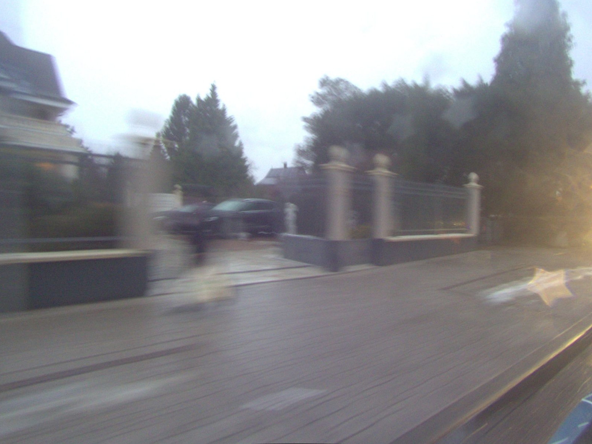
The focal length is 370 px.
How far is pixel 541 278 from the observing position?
323 inches

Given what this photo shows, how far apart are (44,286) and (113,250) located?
975 millimetres

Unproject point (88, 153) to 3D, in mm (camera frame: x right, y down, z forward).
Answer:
(-2930, -930, 5200)

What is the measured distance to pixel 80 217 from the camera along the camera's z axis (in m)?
5.58

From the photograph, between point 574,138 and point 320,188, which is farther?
point 574,138

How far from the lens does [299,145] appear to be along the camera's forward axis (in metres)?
21.2

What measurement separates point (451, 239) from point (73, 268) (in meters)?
10.3

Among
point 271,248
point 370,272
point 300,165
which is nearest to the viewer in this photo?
point 370,272

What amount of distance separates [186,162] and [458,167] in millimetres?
40936

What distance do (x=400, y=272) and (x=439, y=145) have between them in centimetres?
1012

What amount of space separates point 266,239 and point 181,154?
41928 millimetres

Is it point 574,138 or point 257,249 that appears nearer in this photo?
point 257,249

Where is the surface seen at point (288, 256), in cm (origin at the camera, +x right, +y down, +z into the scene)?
(-20, 87, 955)

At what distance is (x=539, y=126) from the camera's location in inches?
569

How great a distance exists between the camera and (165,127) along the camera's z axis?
18.7 ft

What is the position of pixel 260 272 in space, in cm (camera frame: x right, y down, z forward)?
(-75, 102, 778)

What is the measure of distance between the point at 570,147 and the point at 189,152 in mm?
45706

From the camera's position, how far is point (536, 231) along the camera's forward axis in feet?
53.2

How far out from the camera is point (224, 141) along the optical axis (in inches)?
2067

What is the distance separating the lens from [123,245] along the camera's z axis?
605 cm

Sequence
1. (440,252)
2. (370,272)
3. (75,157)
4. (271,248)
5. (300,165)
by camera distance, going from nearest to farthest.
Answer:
(75,157)
(370,272)
(440,252)
(271,248)
(300,165)

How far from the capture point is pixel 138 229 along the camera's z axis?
18.3 ft

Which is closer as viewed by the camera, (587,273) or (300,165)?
(587,273)
